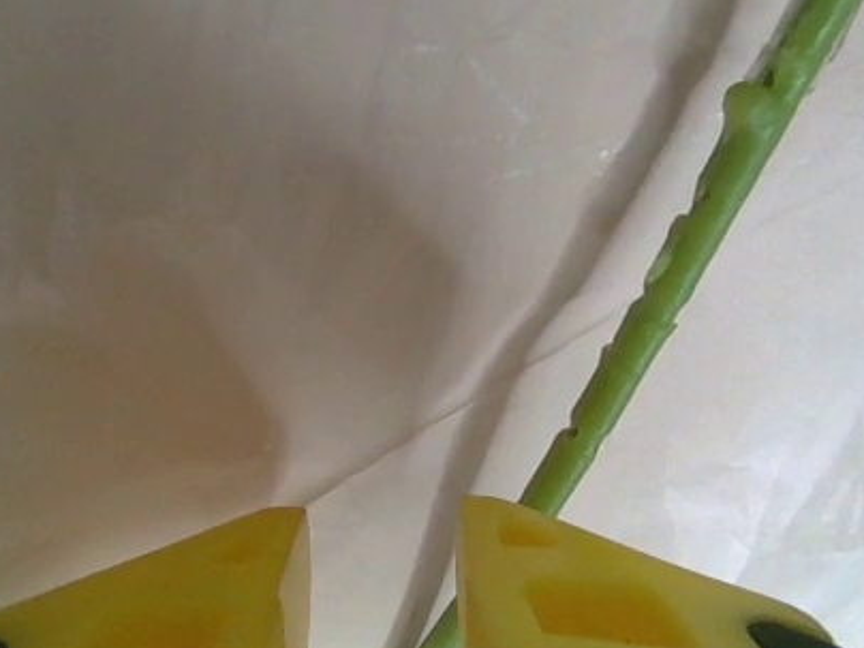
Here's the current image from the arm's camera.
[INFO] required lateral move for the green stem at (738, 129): right
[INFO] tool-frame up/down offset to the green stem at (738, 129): up 4.2 centimeters
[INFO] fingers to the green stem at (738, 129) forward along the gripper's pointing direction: 2.1 centimeters
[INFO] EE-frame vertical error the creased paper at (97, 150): up 4.8 centimeters
